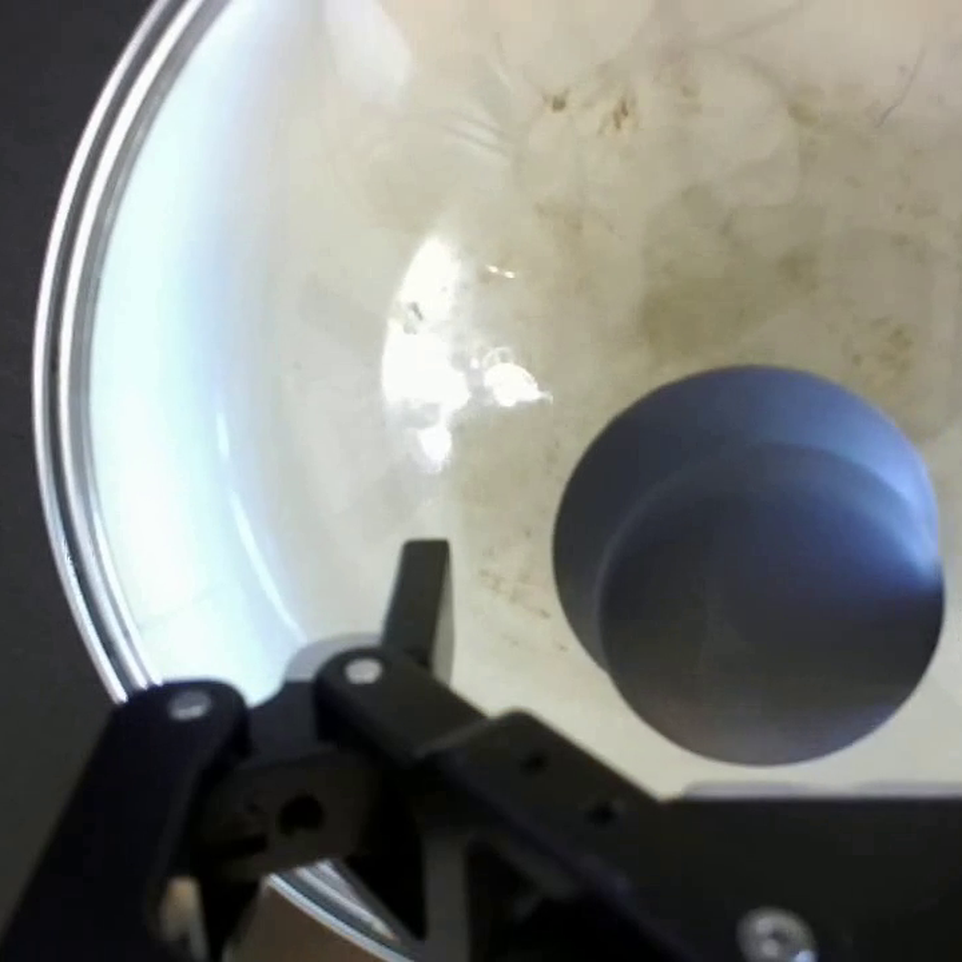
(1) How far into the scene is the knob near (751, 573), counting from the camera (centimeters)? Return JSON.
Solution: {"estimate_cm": 14.5}
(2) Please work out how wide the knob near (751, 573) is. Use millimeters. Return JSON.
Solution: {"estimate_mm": 60}
